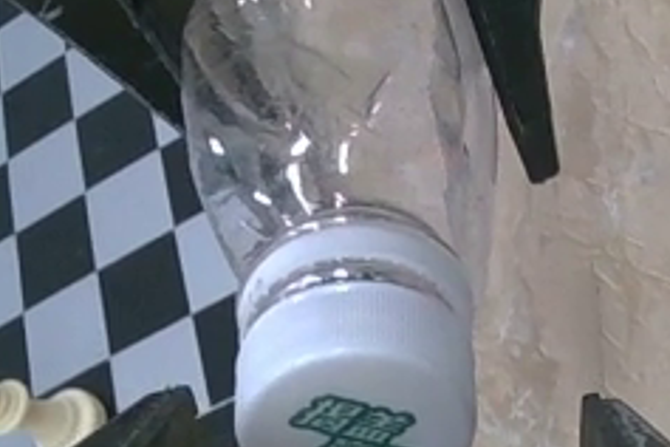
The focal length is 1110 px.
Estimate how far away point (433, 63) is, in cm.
16.1
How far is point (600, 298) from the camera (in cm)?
33.2
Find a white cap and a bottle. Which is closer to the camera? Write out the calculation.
White cap: pixel (354, 366), depth ≈ 12.5 cm
Bottle: pixel (335, 83), depth ≈ 15.5 cm
Depths: 12.5 < 15.5
Closer: white cap
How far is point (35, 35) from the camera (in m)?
0.46
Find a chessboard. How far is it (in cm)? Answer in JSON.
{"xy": [15, 236], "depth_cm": 42.5}
